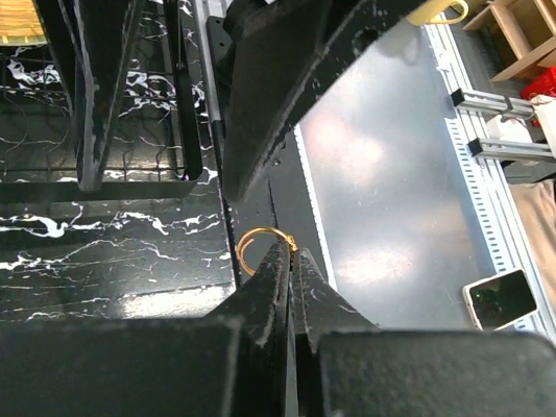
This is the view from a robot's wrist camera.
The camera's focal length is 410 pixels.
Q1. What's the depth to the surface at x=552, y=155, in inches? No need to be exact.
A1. Approx. 35 inches

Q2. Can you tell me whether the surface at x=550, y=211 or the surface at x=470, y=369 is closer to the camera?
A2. The surface at x=470, y=369

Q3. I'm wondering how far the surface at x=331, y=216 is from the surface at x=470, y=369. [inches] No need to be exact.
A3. Approx. 21 inches

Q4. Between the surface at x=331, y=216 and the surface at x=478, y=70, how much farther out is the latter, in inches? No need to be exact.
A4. Approx. 80 inches

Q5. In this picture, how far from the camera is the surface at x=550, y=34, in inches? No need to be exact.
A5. Approx. 97 inches

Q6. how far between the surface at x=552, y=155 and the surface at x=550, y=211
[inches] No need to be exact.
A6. Approx. 8 inches

